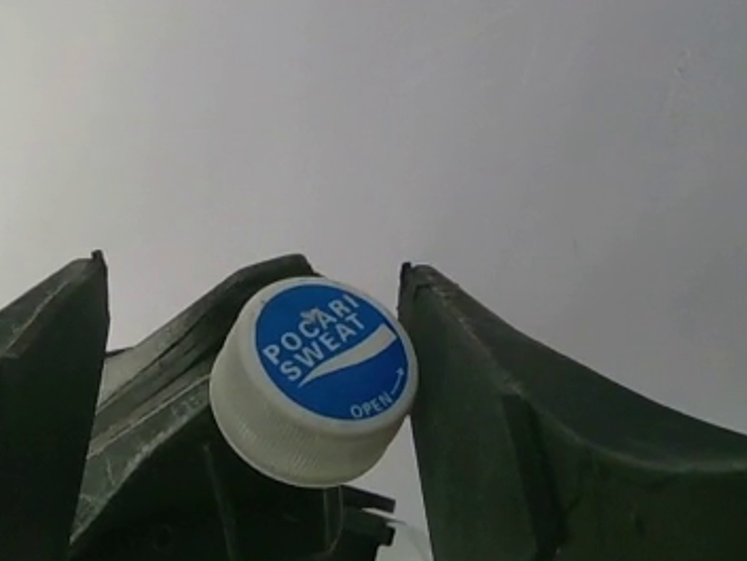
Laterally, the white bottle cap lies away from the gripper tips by 1.0 centimeters to the right.
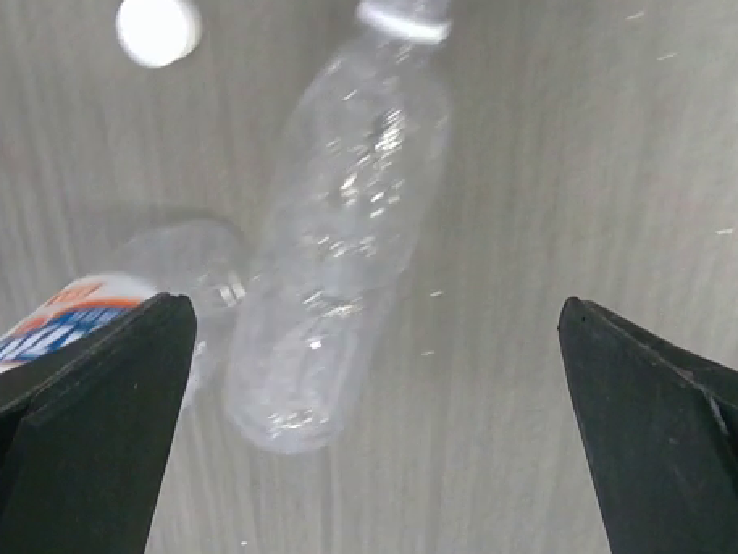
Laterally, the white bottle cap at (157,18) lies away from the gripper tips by 9.2 centimeters to the left.
